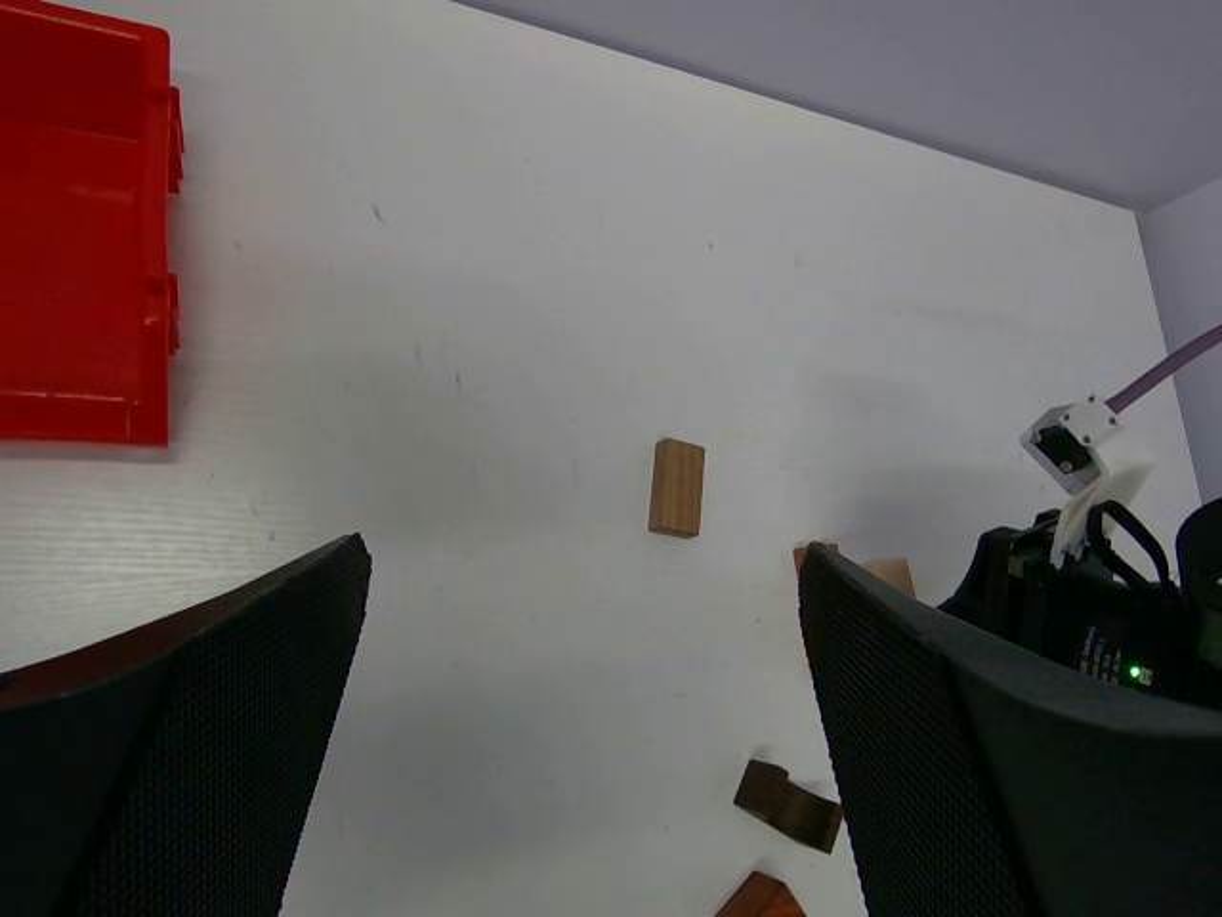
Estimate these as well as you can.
Find the real distance, not the image one, between the tan cuboid near (676,488) and the red plastic tray near (77,230). Give it in meters.
0.353
What's the real length of the tan cuboid, longest dimension (meters)?
0.061
I'm curious how wide the dark arch block is. Give it in meters.
0.031
Tell me how far into the scene the tan cuboid sits, measured from the camera. Give it in meters.
0.479
